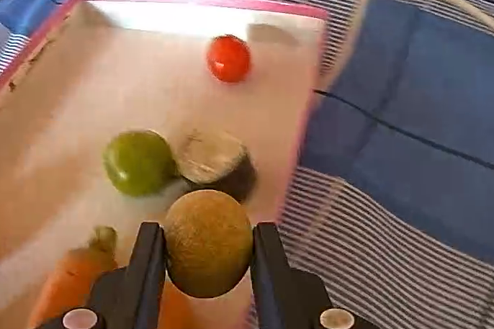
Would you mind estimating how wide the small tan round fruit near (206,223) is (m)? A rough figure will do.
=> Approx. 0.02 m
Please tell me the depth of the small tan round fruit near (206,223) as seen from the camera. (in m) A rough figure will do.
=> Approx. 0.11 m
